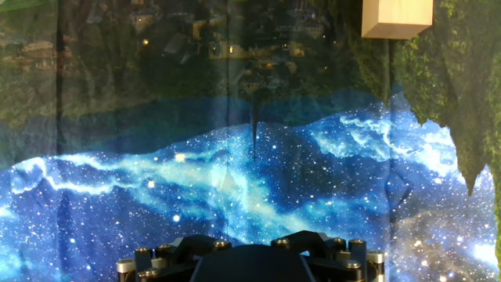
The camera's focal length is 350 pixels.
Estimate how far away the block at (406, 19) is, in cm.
38.5
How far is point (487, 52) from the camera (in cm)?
44.3
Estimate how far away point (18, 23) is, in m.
0.44
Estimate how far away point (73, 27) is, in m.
0.44
